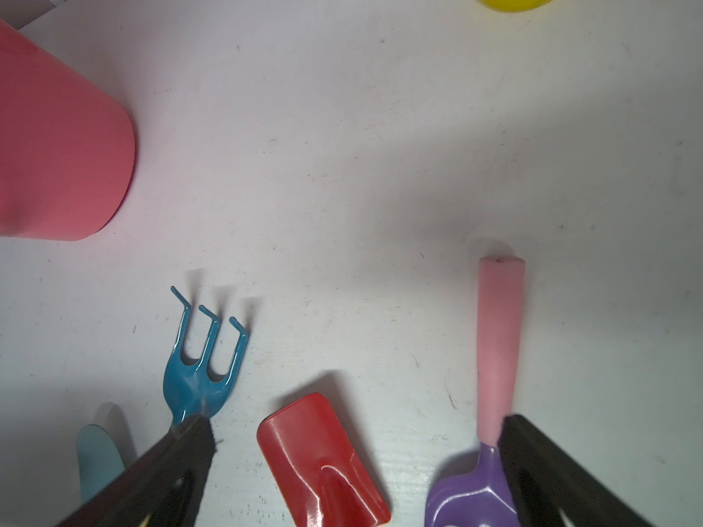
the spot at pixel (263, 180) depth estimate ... 10.3 inches
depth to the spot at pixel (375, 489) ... 7.7 inches
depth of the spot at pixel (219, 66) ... 11.6 inches
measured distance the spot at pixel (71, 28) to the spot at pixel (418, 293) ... 21.6 inches
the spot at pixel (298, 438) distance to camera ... 8.3 inches
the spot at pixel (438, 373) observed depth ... 7.8 inches
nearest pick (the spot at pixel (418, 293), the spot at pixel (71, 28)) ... the spot at pixel (418, 293)
